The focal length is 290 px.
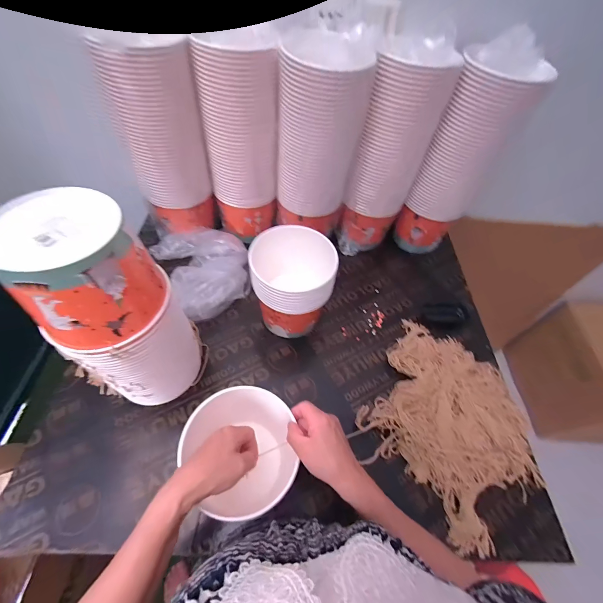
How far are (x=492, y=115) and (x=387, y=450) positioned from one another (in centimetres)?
61.7

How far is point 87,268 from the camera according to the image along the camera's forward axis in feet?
0.960

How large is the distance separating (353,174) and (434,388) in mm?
493

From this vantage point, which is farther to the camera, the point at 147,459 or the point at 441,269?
the point at 441,269

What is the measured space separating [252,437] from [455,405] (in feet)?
1.269

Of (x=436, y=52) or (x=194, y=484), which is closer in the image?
(x=194, y=484)

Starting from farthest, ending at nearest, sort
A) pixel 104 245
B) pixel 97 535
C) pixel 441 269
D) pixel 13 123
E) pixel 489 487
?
1. pixel 13 123
2. pixel 441 269
3. pixel 489 487
4. pixel 97 535
5. pixel 104 245

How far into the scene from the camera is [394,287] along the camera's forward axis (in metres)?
0.759

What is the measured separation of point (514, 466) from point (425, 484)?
15.8 centimetres

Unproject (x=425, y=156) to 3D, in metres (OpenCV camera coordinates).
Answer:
(0.272, -0.318, 0.639)

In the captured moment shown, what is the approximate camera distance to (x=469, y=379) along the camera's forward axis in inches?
22.38

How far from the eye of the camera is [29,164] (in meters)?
1.161

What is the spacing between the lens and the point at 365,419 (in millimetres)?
562

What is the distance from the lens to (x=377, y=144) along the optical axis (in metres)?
0.600

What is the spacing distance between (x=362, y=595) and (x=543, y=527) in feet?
1.556

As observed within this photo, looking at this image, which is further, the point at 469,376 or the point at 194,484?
the point at 469,376

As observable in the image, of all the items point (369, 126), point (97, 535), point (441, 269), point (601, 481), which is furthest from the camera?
point (601, 481)

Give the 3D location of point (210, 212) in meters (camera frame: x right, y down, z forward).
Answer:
(-0.240, -0.235, 0.772)

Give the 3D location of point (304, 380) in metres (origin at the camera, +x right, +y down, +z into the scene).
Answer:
(0.006, 0.164, 0.601)

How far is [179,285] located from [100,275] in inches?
13.07

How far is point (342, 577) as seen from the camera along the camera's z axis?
230 mm

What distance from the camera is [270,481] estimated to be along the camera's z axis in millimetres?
502

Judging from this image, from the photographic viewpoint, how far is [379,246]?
857 millimetres
